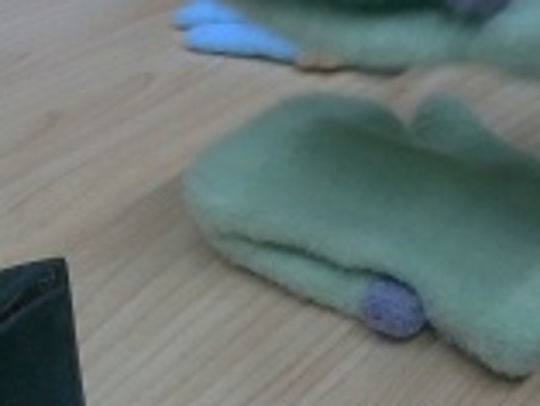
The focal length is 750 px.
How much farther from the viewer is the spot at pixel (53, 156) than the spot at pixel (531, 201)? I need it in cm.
8.7 cm
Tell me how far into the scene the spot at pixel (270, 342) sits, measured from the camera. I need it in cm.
18.2 cm
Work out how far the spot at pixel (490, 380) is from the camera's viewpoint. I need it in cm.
16.3 cm
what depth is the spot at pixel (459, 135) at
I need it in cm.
21.0 cm
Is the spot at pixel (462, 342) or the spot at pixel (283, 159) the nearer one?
the spot at pixel (462, 342)
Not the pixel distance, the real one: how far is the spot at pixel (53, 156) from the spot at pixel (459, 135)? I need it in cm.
14.0 cm
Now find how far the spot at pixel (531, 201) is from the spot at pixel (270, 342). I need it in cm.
7.4 cm
